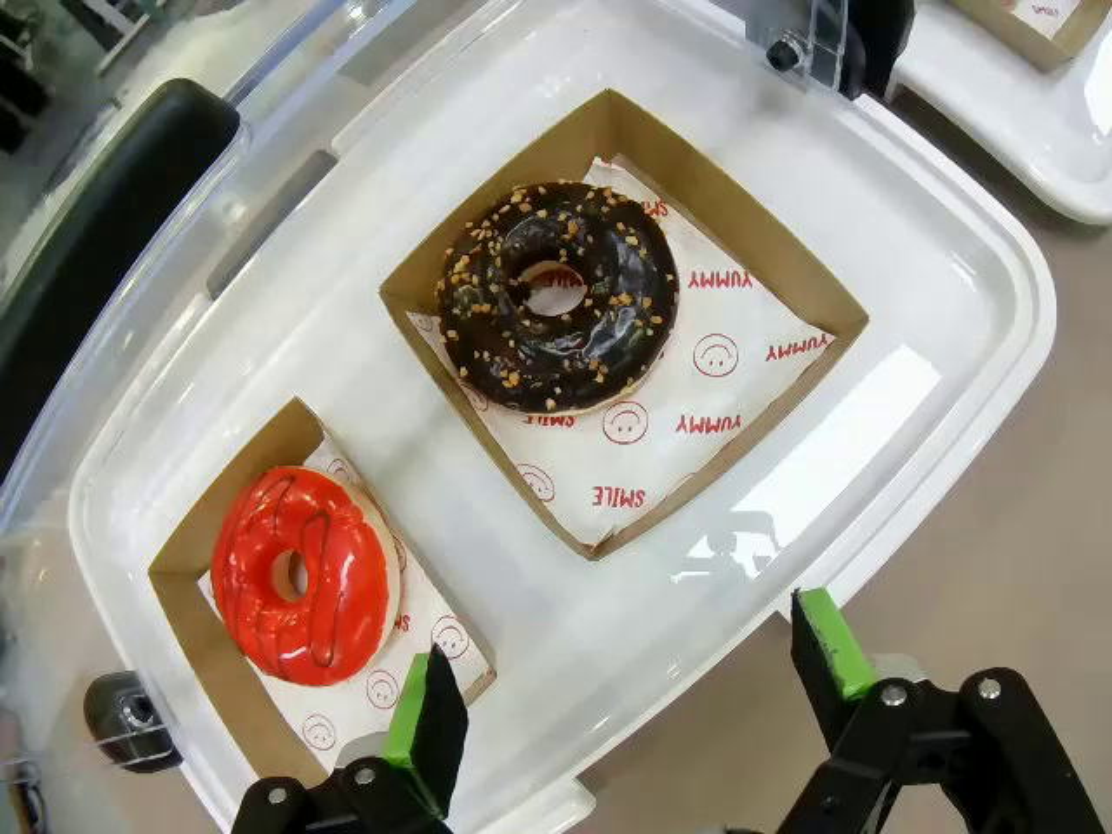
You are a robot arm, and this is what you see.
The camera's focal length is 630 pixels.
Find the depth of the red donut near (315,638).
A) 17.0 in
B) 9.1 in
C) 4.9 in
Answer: B
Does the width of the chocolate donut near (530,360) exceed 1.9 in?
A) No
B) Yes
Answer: B
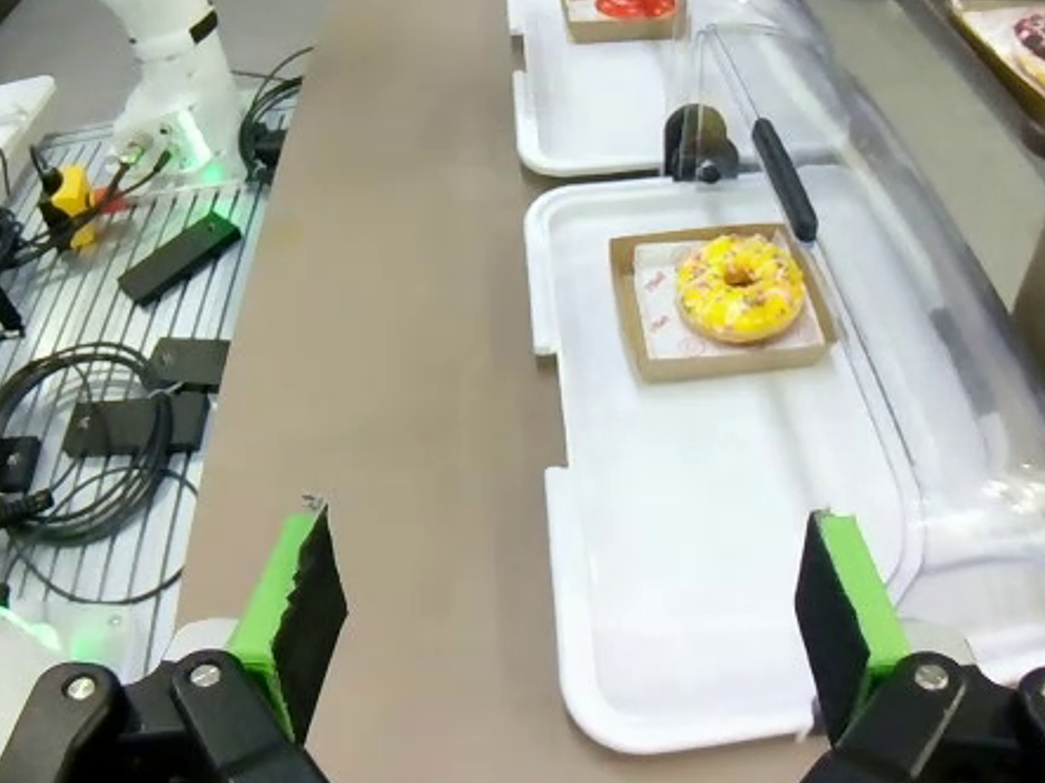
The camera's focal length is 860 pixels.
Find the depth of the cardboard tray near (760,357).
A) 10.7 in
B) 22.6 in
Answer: B
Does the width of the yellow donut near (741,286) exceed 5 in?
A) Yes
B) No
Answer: B
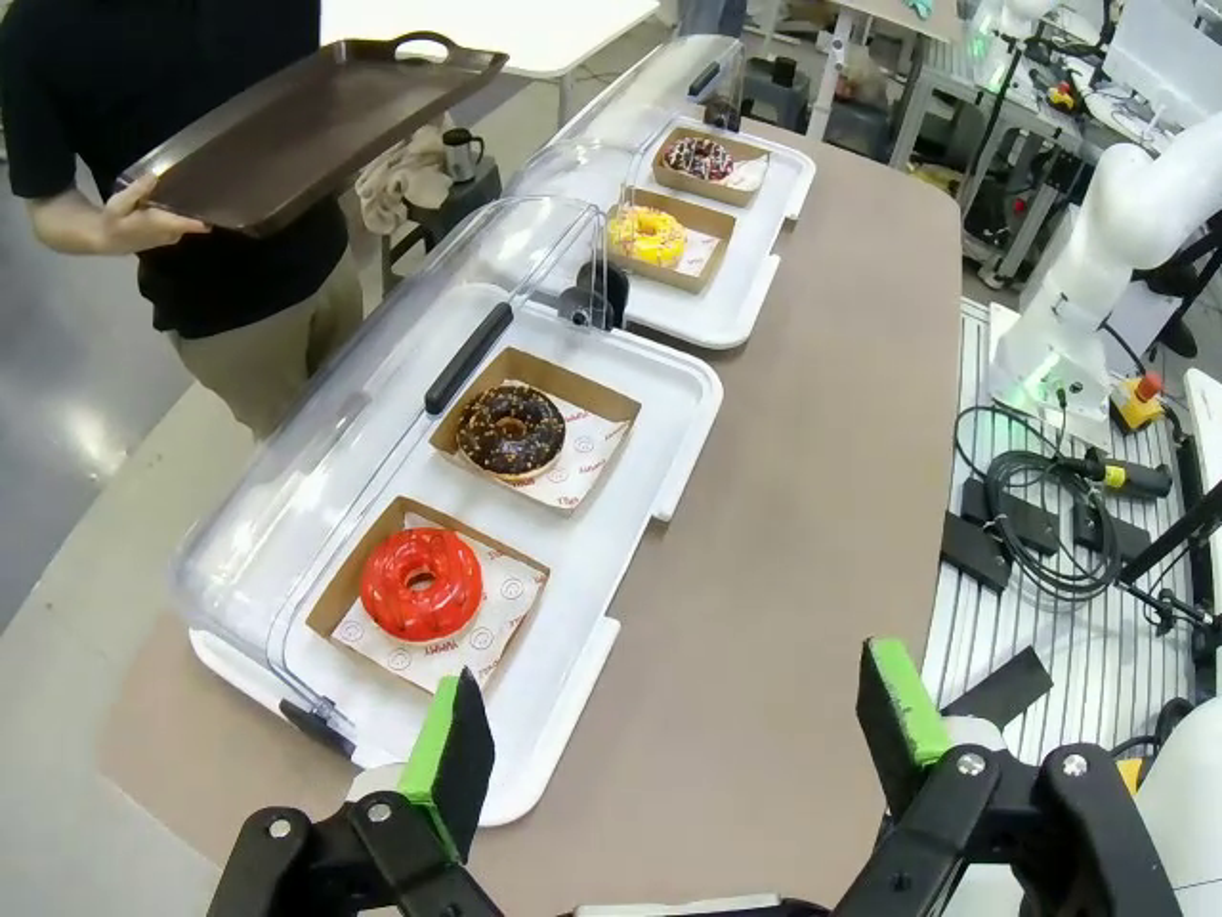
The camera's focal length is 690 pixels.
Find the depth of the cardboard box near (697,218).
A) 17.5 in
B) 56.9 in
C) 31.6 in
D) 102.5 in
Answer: C
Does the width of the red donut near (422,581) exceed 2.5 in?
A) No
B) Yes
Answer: B
